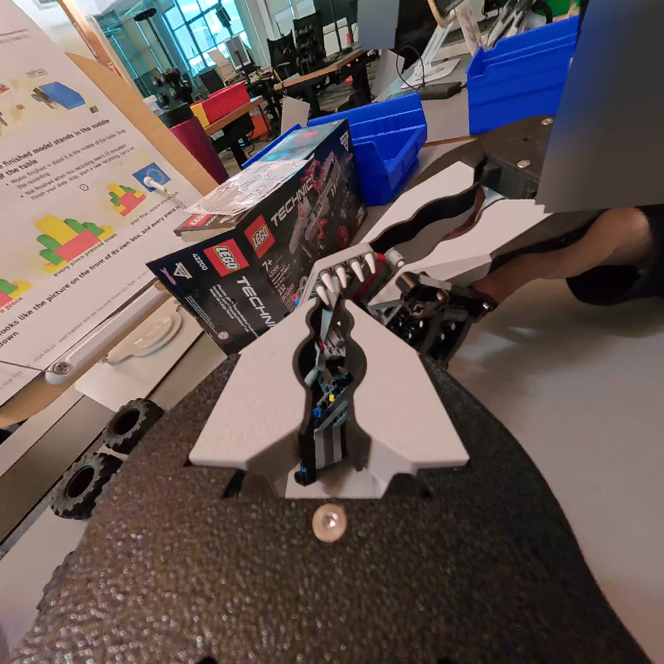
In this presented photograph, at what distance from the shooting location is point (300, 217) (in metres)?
0.31

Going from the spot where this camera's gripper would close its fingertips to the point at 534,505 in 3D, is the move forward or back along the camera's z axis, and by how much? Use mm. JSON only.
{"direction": "back", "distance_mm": 96}

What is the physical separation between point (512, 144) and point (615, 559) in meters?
0.24

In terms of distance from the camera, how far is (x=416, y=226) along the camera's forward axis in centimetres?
17.0

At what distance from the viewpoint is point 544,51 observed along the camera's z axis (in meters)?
0.43

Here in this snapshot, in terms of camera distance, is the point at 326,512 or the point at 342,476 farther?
the point at 342,476

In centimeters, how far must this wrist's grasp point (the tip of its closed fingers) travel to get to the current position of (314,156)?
25.5

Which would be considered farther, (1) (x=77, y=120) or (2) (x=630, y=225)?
(1) (x=77, y=120)

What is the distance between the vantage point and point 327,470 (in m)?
0.22

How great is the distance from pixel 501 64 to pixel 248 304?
0.57 m

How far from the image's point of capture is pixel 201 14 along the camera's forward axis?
16.176 ft

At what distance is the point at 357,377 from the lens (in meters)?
0.10

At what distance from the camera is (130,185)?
30.4cm

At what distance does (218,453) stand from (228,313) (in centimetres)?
25.4

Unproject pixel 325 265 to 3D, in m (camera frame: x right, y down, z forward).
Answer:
(-0.003, -0.034, 0.142)

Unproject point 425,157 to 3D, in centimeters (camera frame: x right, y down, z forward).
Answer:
(18.6, -34.8, 55.6)

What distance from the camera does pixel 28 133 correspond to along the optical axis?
0.852ft

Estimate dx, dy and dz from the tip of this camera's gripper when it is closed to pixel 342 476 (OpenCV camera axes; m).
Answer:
(0.008, 0.126, 0.064)

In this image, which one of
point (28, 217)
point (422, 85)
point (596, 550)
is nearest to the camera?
point (596, 550)

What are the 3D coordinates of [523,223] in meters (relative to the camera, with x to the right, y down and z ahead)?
(0.097, -0.055, 0.141)

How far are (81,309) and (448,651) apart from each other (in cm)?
34.5

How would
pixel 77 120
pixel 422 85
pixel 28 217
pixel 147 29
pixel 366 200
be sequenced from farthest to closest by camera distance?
pixel 147 29
pixel 422 85
pixel 366 200
pixel 77 120
pixel 28 217

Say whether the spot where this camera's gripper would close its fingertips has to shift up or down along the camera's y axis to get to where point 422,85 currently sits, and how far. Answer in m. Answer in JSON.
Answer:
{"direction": "up", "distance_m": 0.805}

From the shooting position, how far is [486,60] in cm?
59.6

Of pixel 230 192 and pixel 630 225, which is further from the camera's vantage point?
pixel 230 192

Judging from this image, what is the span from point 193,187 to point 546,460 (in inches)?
17.18

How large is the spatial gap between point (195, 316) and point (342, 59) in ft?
10.96
